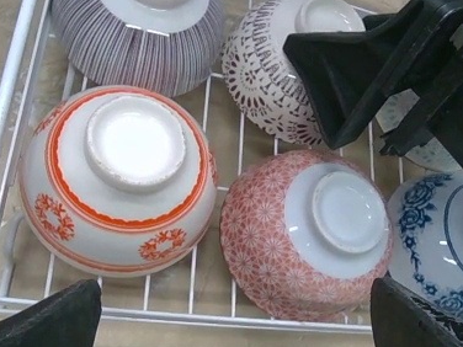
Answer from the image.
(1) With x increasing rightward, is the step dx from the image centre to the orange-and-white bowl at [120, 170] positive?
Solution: no
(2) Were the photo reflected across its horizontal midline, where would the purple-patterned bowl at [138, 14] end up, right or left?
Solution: left
